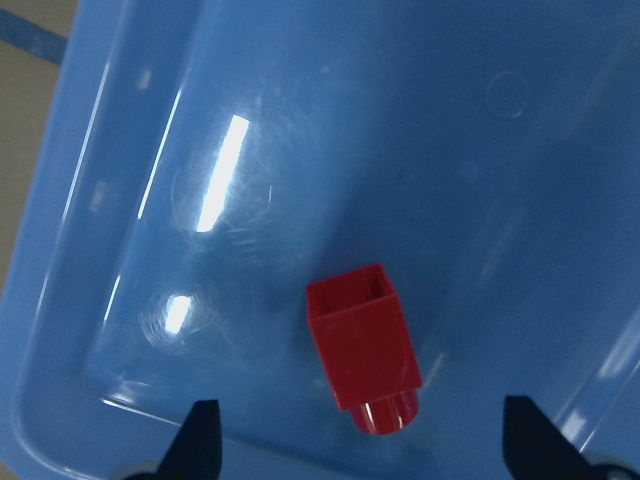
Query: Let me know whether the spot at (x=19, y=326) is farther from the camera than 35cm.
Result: no
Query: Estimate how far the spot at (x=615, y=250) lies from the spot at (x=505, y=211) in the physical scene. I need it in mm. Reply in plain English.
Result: The spot at (x=505, y=211) and the spot at (x=615, y=250) sit about 49mm from each other.
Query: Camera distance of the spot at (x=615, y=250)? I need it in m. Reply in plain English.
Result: Seen from the camera, the spot at (x=615, y=250) lies at a depth of 0.184m.
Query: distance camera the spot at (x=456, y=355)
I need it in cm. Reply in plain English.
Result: The spot at (x=456, y=355) sits 19.5cm from the camera.
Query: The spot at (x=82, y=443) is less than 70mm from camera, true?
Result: no
